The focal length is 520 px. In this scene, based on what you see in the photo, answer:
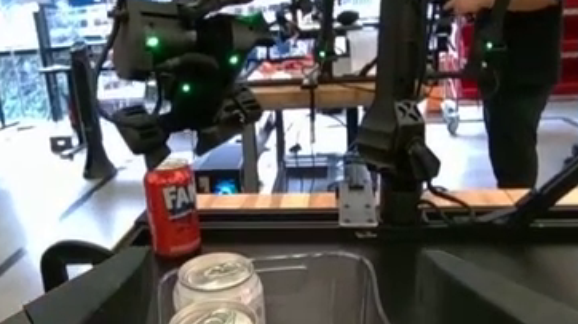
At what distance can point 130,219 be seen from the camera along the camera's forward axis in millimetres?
2929

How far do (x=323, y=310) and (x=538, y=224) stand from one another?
0.392 meters

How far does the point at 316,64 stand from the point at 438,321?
83.36 inches

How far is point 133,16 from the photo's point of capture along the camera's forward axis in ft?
1.517

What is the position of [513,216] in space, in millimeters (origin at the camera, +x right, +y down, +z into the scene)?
(290, 72, 701)

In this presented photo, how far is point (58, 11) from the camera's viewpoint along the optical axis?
442.9 cm

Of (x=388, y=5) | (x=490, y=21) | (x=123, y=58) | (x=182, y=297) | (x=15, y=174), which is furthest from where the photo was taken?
(x=15, y=174)

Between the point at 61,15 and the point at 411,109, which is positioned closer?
the point at 411,109

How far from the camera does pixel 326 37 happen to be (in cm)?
216.1

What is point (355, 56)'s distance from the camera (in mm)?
2208

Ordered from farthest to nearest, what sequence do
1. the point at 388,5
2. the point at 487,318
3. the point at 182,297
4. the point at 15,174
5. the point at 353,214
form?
the point at 15,174 > the point at 353,214 > the point at 388,5 > the point at 182,297 > the point at 487,318

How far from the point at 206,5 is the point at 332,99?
1.539m

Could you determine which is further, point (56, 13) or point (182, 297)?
point (56, 13)

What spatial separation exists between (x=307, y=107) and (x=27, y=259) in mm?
1636

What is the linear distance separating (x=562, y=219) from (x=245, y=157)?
1526 millimetres

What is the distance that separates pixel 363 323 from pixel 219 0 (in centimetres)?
31.6

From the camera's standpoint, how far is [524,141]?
220.2 cm

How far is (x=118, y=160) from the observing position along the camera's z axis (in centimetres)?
390.7

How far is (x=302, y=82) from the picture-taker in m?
2.133

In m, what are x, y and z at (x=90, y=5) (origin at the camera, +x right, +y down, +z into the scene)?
(-1.746, -1.371, 4.439)

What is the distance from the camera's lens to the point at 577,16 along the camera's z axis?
3831 mm

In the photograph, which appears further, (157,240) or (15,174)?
(15,174)

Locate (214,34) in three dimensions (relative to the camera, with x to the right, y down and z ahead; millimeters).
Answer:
(-73, -124, 506)
